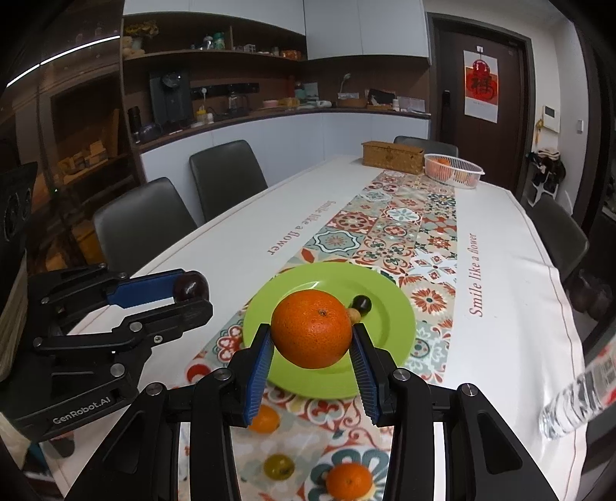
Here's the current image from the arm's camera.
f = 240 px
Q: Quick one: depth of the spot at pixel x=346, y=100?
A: Close to 65.6in.
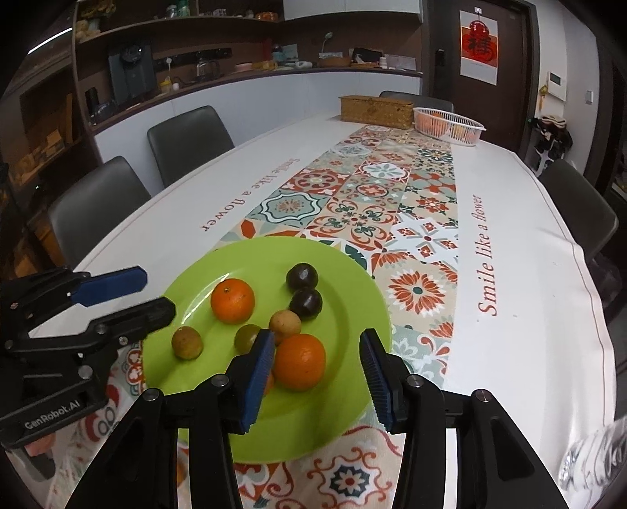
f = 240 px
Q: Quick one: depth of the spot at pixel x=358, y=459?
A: Close to 5.0in.
